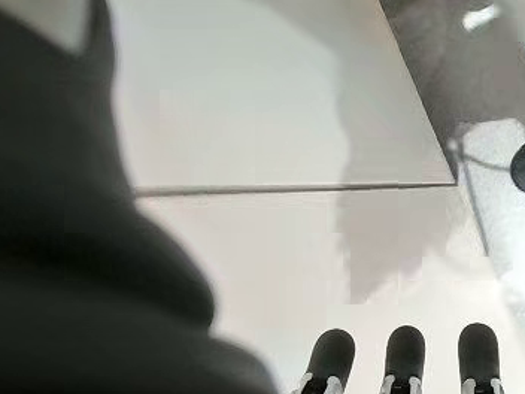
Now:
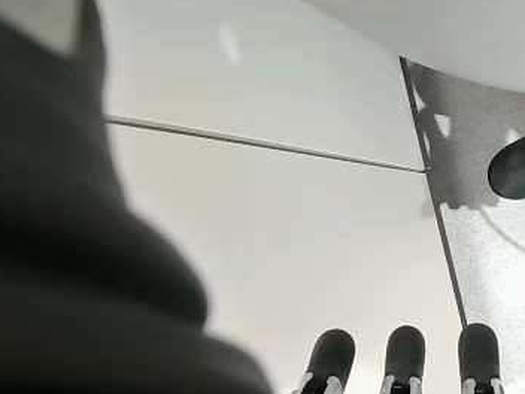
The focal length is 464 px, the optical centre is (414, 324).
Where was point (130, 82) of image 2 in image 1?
[239, 148]
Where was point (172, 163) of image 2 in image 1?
[285, 221]
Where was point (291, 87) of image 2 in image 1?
[344, 123]
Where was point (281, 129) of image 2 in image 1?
[348, 166]
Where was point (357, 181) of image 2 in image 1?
[408, 203]
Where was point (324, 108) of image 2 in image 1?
[369, 137]
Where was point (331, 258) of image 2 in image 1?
[410, 286]
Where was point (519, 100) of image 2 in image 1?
out of view
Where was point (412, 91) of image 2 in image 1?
[422, 105]
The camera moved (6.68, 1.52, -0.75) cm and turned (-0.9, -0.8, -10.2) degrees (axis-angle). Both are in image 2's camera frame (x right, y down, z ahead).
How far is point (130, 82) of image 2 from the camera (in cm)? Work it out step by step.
In image 1: (239, 148)
Lens distortion: too large to triangulate
Depth ≈ 20.9 cm
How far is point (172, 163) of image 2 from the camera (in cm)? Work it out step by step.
In image 1: (285, 221)
Lens distortion: too large to triangulate
Depth ≈ 22.3 cm
